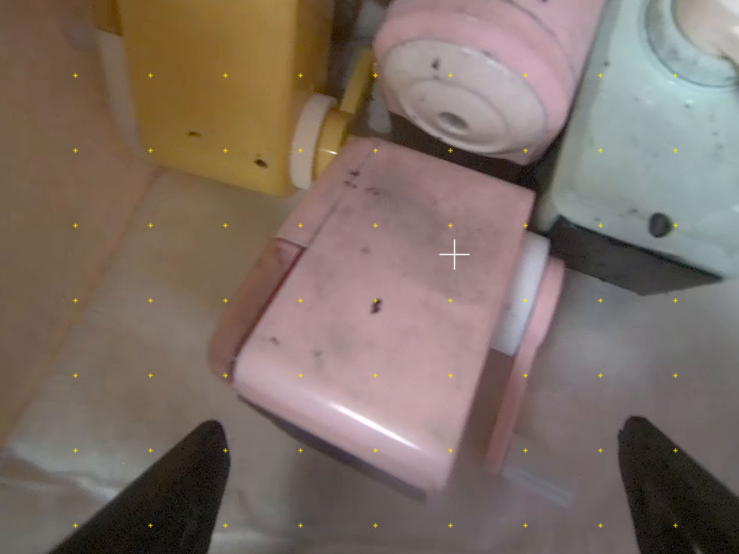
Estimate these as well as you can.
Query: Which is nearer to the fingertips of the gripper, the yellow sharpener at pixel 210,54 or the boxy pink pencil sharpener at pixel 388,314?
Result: the boxy pink pencil sharpener
